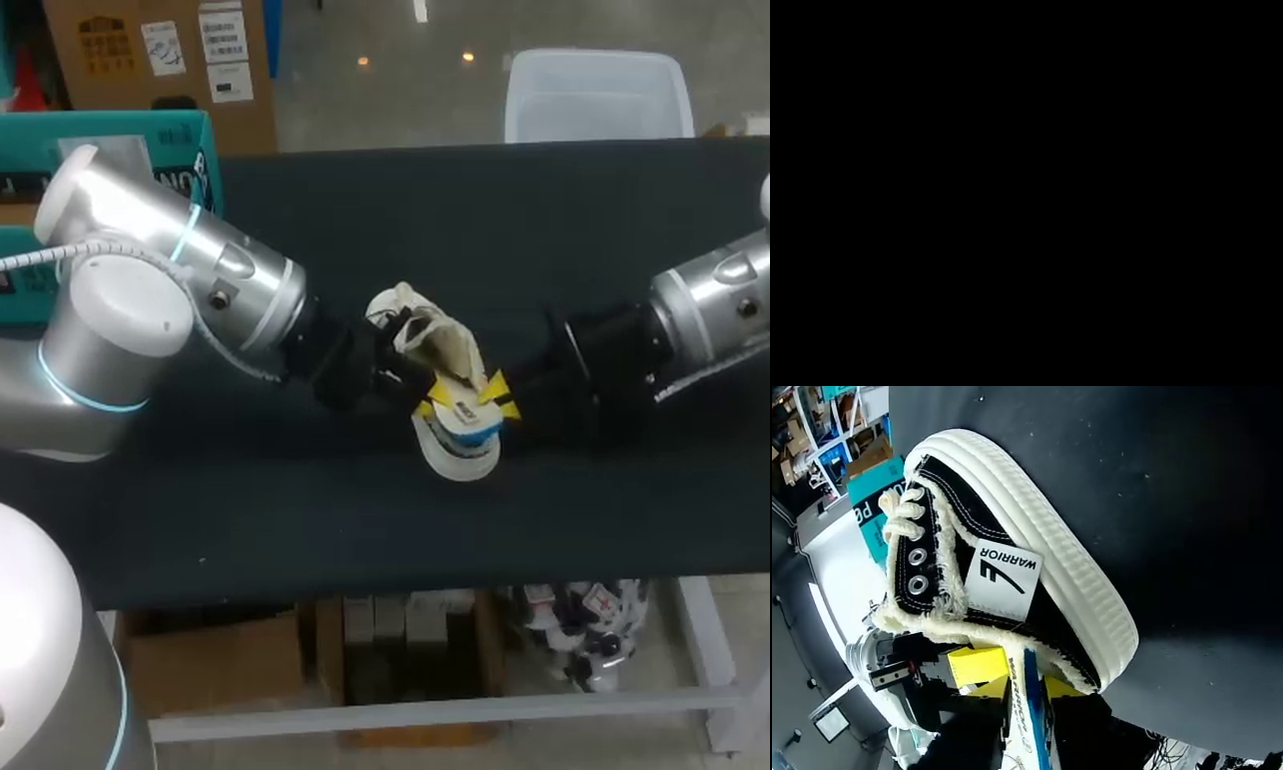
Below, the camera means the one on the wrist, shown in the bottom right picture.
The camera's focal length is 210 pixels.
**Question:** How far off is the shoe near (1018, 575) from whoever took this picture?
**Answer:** ~0.109 meters

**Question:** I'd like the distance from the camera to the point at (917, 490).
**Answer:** ~0.125 meters

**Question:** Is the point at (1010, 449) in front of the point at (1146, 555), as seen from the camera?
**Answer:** nope

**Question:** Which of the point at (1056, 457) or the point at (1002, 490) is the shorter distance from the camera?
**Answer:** the point at (1056, 457)

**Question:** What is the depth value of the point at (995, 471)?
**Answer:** ~0.119 meters

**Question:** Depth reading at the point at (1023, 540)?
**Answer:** ~0.116 meters

